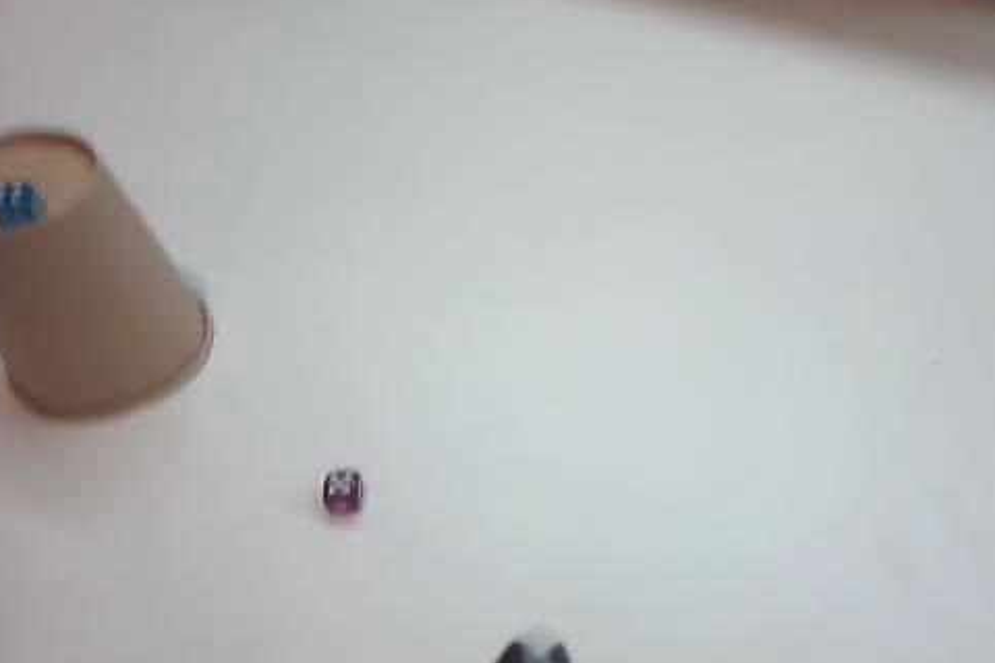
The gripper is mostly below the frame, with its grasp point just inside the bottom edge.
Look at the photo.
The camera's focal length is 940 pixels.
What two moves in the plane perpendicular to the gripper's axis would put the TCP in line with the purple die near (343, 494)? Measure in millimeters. left 94 mm, down 157 mm
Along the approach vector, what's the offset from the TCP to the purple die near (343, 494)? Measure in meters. roughly 0.180 m
